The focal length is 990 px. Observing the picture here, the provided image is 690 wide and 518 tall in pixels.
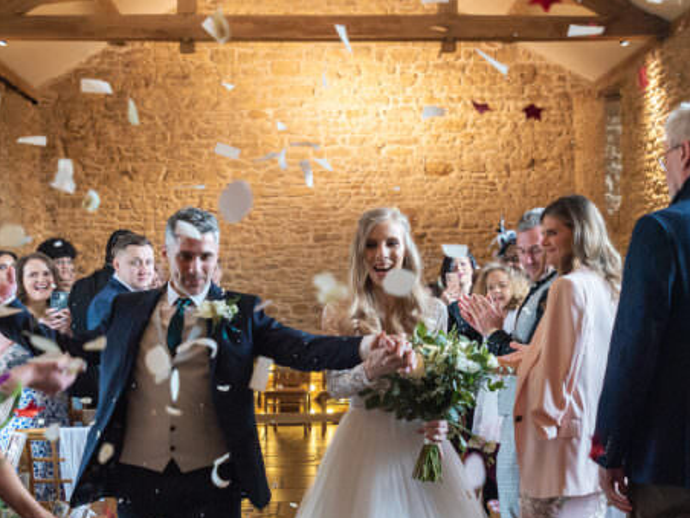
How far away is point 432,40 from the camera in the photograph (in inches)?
359

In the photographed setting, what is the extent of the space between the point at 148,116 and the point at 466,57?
3.78 metres

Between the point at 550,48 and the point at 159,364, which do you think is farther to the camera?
the point at 550,48

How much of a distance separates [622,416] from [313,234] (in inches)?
373

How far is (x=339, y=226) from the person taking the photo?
1170 centimetres

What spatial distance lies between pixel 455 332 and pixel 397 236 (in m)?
0.34

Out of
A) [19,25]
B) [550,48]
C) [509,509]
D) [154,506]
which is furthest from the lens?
[550,48]

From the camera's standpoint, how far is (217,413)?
268 centimetres

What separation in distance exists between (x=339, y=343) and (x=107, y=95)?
9.56m

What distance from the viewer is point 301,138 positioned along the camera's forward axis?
11521 millimetres

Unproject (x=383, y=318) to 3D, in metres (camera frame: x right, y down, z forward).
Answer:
(0.12, 0.18, 3.01)

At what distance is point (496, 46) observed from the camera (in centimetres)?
1168

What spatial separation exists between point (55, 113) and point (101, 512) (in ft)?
28.1

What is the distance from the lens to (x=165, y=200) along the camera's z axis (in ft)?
37.7

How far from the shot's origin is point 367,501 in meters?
2.75

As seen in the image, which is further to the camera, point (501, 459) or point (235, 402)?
point (501, 459)

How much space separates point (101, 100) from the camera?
11618 millimetres

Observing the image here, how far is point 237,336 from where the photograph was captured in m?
2.70

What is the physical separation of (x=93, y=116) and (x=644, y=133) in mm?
6218

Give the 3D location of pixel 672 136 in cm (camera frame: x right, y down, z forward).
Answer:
(82, -30, 246)

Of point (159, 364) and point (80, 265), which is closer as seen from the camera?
point (159, 364)

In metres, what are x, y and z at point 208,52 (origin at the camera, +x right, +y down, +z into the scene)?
(-1.55, -2.34, 11.38)

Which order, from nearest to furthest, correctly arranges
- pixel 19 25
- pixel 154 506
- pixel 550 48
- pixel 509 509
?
pixel 154 506, pixel 509 509, pixel 19 25, pixel 550 48
